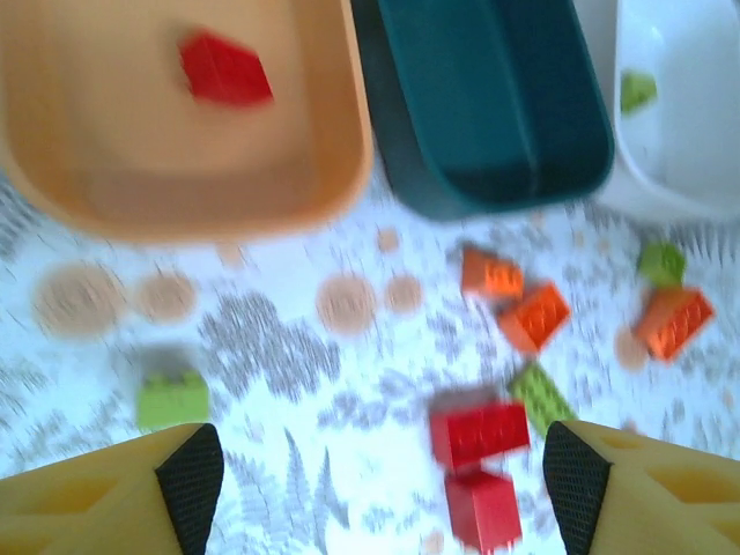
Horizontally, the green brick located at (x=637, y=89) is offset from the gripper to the right.
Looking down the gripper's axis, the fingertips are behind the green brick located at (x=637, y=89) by 36.5 cm.
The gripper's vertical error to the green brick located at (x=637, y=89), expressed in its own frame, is 5.0 cm up.
